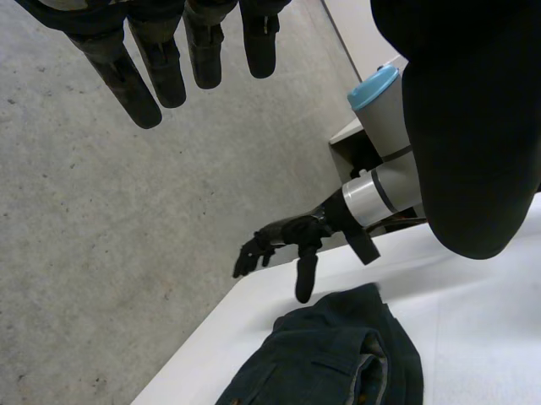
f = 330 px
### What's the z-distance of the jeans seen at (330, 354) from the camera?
roughly 35.1 cm

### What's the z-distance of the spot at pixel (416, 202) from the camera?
roughly 42.1 cm

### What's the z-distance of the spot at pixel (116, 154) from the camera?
roughly 73.6 cm

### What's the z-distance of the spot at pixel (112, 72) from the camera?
roughly 15.0 cm

